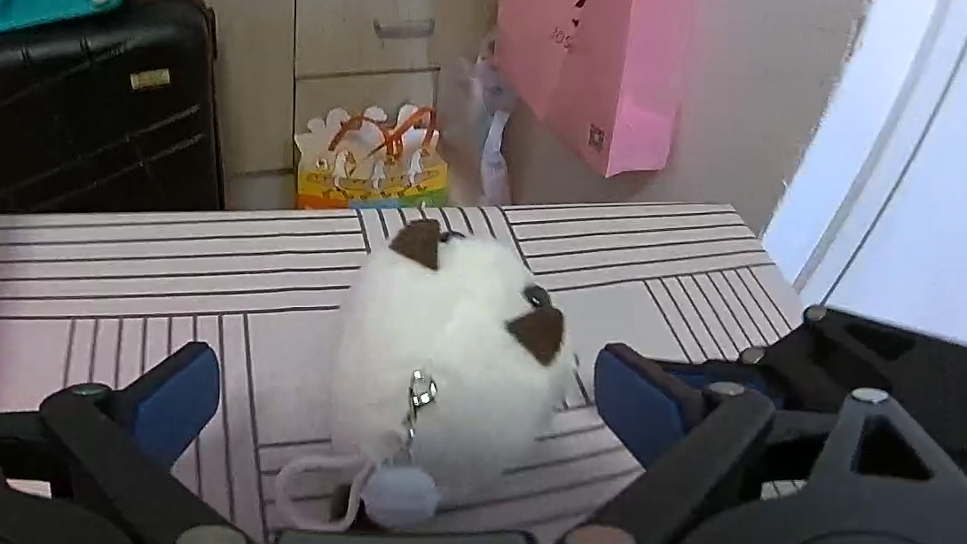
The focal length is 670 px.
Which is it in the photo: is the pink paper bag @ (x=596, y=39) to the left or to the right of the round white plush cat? right
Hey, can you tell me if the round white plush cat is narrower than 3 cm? no
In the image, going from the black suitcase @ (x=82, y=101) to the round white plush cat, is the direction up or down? down
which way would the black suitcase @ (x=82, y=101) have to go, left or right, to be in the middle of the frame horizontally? right
